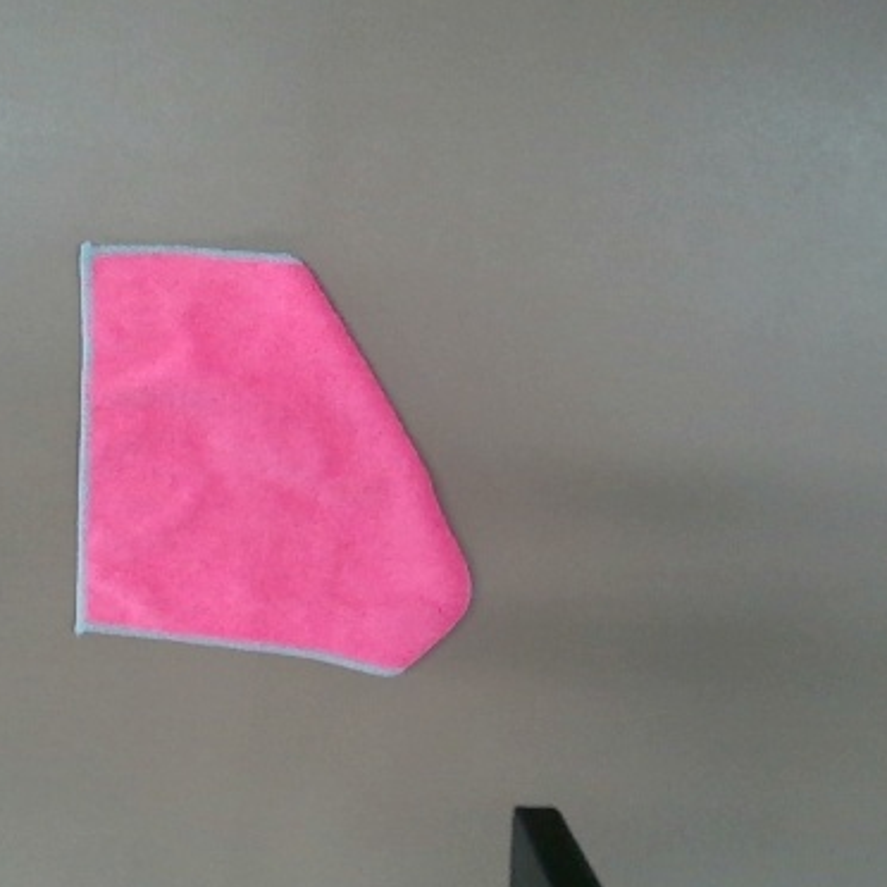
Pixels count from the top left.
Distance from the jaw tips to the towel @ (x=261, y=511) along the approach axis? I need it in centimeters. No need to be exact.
about 38 cm

